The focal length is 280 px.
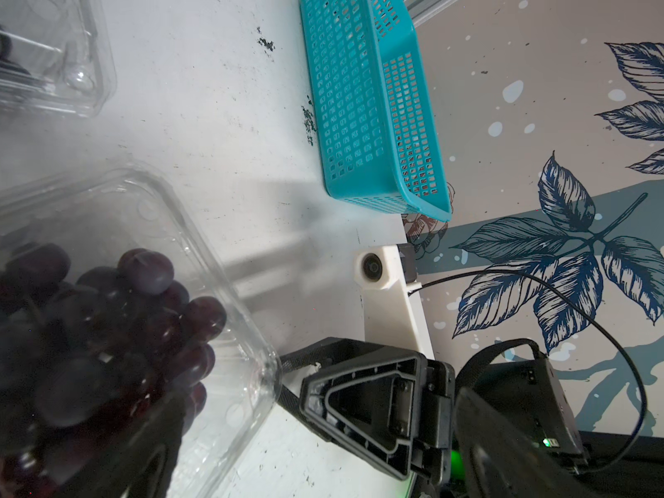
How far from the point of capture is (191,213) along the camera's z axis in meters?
0.195

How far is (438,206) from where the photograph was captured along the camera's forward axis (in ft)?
1.587

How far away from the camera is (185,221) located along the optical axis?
190mm

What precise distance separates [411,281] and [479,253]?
1.379 feet

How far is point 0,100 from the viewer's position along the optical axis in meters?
0.121

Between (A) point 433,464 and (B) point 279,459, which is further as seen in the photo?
(B) point 279,459

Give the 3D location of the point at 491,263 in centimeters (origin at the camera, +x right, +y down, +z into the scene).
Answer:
(31.3, 2.6, 57.1)

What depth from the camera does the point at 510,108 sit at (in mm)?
515

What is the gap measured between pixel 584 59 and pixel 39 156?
676 mm

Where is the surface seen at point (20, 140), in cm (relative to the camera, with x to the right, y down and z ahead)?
(-15.0, -4.9, 12.5)

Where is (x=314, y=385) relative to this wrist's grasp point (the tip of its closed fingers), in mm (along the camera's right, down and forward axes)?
(-4, 16, 47)

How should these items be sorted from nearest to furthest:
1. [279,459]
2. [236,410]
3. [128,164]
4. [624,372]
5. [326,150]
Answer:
[128,164] → [236,410] → [279,459] → [326,150] → [624,372]

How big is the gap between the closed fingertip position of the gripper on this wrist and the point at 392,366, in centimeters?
8.9

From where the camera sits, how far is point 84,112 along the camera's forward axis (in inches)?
5.86

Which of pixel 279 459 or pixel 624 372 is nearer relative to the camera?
pixel 279 459

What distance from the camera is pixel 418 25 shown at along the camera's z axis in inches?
23.09

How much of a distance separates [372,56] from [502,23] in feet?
1.284

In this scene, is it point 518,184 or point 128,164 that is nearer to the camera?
point 128,164

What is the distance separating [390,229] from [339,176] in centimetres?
22.0

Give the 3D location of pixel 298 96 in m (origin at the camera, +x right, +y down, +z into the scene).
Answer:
(-0.043, -0.177, 0.341)

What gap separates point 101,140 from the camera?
0.505 ft

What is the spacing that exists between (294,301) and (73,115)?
202 mm

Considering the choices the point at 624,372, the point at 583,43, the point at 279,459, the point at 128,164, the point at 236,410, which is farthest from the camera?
the point at 624,372

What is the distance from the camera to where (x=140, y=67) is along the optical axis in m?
0.180

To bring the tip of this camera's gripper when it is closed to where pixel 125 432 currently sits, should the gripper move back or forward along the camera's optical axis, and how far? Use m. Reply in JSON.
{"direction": "back", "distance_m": 0.024}

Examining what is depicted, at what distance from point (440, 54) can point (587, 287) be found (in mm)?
482

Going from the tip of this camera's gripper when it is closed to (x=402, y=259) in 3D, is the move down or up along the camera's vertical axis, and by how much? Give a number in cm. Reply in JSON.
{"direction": "up", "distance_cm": 4.1}
